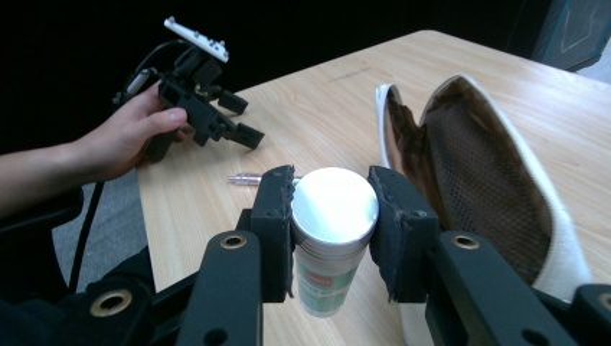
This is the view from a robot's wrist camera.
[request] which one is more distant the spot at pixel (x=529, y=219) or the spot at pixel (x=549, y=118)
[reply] The spot at pixel (x=549, y=118).
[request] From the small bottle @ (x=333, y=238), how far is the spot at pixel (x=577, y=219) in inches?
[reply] 11.6 inches.
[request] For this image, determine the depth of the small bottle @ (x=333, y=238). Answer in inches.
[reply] 3.3 inches.
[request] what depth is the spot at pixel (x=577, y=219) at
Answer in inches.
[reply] 10.6 inches.
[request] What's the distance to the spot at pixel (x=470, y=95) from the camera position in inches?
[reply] 9.3 inches.
